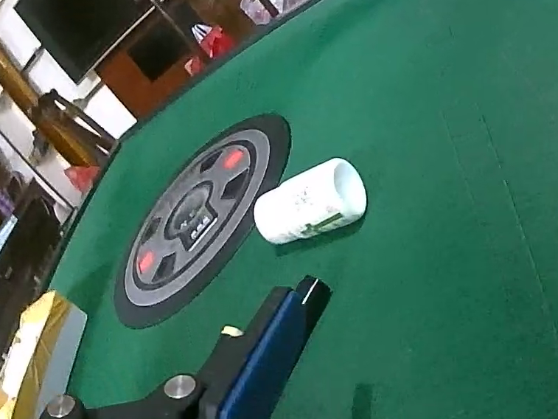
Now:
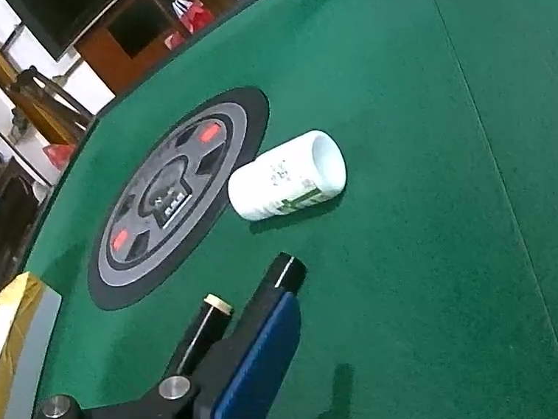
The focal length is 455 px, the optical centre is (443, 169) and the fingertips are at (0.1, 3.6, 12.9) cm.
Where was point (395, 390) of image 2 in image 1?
[410, 404]
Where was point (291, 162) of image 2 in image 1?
[314, 188]
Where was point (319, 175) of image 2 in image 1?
[341, 201]
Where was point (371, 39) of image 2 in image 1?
[389, 67]
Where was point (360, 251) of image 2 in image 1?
[379, 272]
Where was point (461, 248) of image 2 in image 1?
[472, 266]
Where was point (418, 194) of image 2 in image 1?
[433, 215]
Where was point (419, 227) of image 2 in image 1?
[434, 247]
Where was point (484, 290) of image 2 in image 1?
[494, 305]
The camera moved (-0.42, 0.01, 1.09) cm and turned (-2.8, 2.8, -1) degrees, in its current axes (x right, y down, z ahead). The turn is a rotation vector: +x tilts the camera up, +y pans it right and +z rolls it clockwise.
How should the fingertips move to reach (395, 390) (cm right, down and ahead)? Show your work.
In image 1: (410, 404)
Lens distortion: too large to triangulate
Estimated depth ≈ 14.2 cm
Right of the camera ≈ -1.6 cm
Down from the camera ≈ 7.5 cm
From the fingertips = (right, down, depth) − fingertips = (-1.6, 7.5, 14.2) − (0.1, 3.6, 12.9) = (-1.7, 3.9, 1.3) cm
Would closing now pinch that exact spot? no
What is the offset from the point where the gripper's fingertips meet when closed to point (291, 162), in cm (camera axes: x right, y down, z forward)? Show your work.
In image 1: (314, 188)
Lens distortion: small
Without the rotation = (314, 188) rotated by (2.8, -2.8, 1) degrees = (290, 163)
Disparity in x = 290 − 291 = -1 px, too small to triangulate
Estimated depth ≈ 20.2 cm
Right of the camera ≈ -7.0 cm
Down from the camera ≈ -0.3 cm
From the fingertips = (right, down, depth) − fingertips = (-7.0, -0.3, 20.2) − (0.1, 3.6, 12.9) = (-7.1, -3.9, 7.3) cm
Would closing now pinch that exact spot? no
